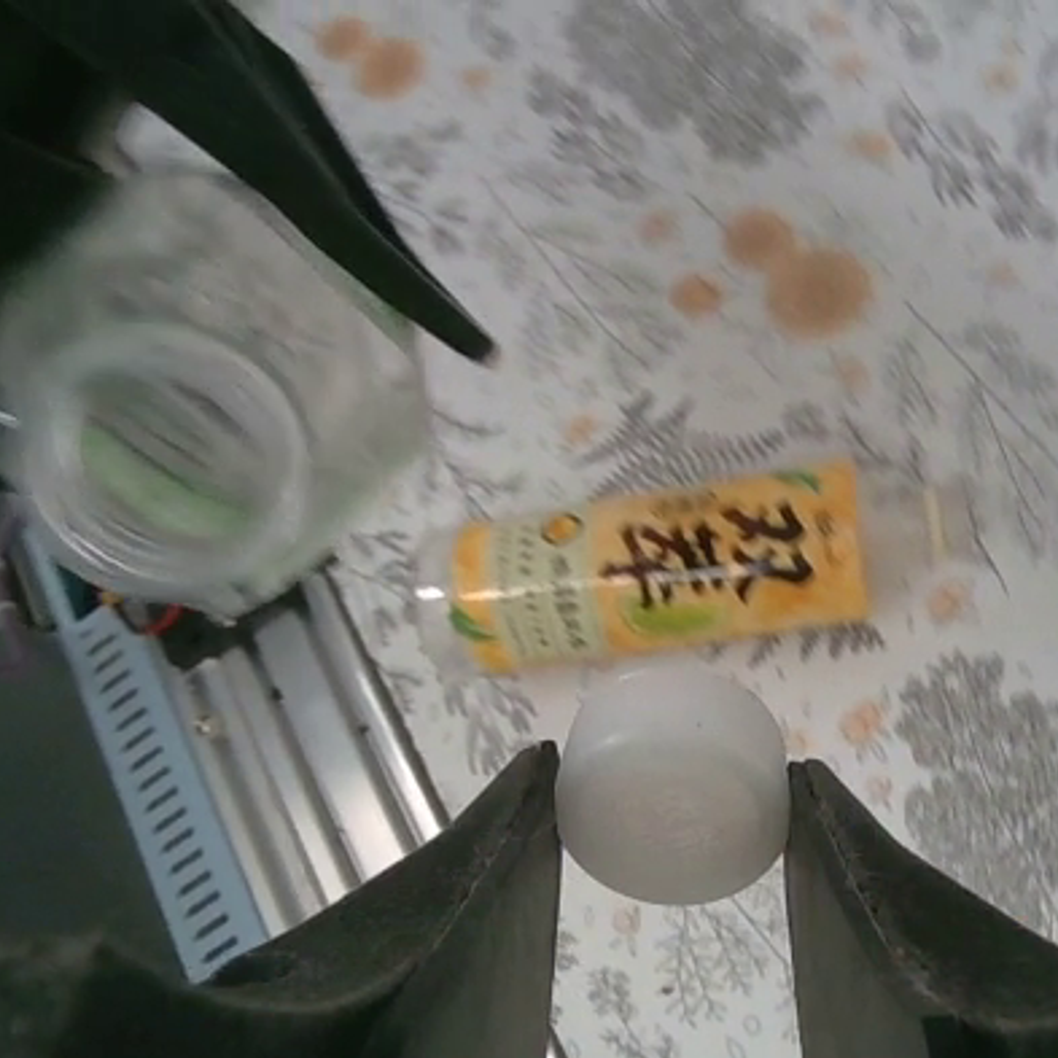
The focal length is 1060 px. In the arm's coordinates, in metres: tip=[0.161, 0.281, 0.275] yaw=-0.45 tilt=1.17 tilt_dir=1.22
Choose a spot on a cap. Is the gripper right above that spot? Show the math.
Cap: at (674, 771)
Going straight down, the gripper lands at: (676, 777)
Gap right in the picture ~ 0.004 m
Gap up in the picture ~ -0.001 m
Picture right, in the arm's axes = (cos(yaw), sin(yaw)) = (cos(-0.45), sin(-0.45)) = (0.900, -0.435)
Picture up, in the arm's axes = (-sin(yaw), cos(yaw)) = (0.435, 0.900)
Move = gap right * picture right + gap up * picture up = 0.004 * (0.900, -0.435) + (-0.001) * (0.435, 0.900) = (0.003, -0.003) m
Goal = tip + move = (0.161, 0.281) + (0.003, -0.003) = (0.164, 0.278) m
Distance to move = sqrt(0.003**2 + (-0.003)**2) = 0.004 m
Lined up (within 0.02 m)? 0.004 < 0.02, so yes
